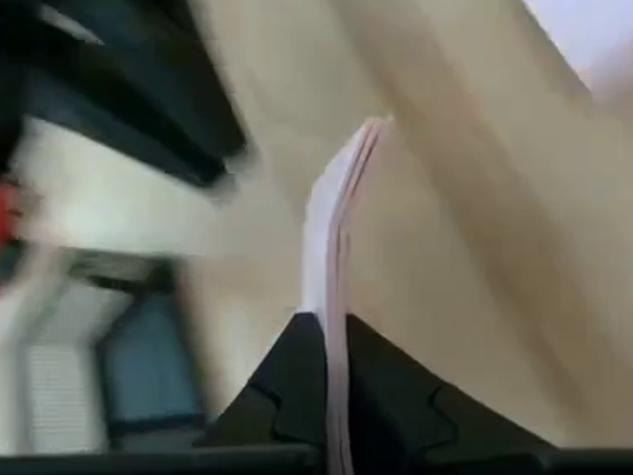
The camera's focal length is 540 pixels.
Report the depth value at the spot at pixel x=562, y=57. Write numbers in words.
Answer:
Fourteen centimetres
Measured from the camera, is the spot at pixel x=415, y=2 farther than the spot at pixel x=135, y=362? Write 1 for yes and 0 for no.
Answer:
0
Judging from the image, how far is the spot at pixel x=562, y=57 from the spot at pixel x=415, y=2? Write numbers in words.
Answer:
Five centimetres
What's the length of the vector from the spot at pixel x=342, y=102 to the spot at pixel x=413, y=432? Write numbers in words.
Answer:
Fourteen centimetres
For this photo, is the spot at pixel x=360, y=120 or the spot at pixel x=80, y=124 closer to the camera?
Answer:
The spot at pixel x=80, y=124
